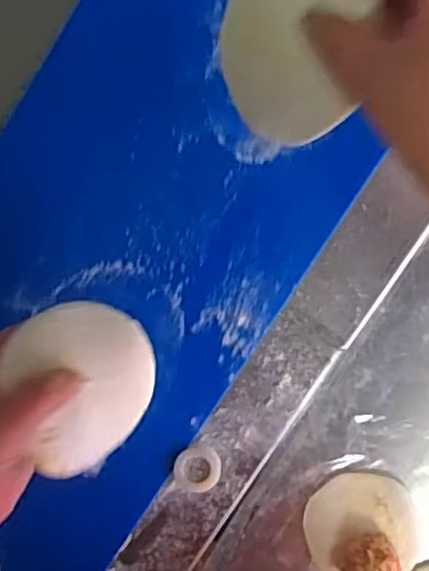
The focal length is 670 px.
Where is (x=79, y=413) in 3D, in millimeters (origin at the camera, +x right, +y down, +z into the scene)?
(-74, 70, 366)

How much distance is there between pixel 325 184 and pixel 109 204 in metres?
0.132

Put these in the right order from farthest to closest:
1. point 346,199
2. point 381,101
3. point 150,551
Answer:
point 150,551 > point 346,199 > point 381,101

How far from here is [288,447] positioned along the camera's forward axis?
0.474m

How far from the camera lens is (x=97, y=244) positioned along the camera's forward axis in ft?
1.364

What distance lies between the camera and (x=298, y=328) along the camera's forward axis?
43.2 centimetres

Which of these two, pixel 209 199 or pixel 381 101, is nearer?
pixel 381 101

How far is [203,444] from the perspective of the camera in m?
0.435

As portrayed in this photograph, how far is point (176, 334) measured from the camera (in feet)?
1.385

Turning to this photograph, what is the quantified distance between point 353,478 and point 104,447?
19.0cm

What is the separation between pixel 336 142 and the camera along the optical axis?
0.401m

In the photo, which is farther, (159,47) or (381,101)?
(159,47)

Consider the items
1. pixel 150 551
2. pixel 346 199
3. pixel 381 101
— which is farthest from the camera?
pixel 150 551

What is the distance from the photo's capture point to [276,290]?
418 mm

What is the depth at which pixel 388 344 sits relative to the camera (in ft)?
1.520

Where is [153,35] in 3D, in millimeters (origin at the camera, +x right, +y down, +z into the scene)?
(-36, -148, 406)

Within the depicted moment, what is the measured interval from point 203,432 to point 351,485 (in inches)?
4.79

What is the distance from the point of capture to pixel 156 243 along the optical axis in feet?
1.359

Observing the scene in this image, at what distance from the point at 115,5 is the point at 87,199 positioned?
4.52 inches

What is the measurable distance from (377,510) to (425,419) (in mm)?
73

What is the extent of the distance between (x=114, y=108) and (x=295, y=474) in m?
0.277

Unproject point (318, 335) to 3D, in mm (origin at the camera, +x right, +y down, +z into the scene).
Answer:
(67, 33, 432)
